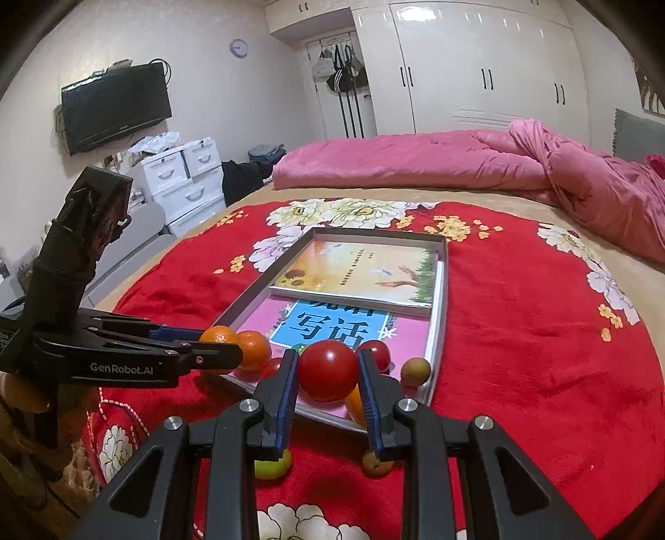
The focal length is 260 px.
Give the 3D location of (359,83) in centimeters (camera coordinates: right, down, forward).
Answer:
(37.0, -257.0, 236.7)

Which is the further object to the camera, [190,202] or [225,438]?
[190,202]

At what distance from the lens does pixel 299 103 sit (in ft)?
8.491

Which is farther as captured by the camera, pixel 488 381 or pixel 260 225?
pixel 260 225

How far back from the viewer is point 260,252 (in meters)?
0.433

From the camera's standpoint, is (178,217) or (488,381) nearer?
(488,381)

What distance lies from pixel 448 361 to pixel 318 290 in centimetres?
17.0

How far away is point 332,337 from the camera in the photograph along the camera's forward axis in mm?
259

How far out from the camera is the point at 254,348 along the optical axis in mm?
223

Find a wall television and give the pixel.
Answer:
(116, 106)

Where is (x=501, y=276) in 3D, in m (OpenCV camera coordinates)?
(0.223, -0.018, 0.279)

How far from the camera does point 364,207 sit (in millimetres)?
523

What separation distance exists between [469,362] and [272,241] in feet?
1.270

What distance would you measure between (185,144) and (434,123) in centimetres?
218.6

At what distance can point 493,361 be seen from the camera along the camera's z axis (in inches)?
7.67

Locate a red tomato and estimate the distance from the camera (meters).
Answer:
[327, 374], 0.103 meters

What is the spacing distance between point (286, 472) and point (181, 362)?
117 mm

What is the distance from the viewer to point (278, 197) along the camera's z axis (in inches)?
30.27

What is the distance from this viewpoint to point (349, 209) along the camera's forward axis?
1.748 feet
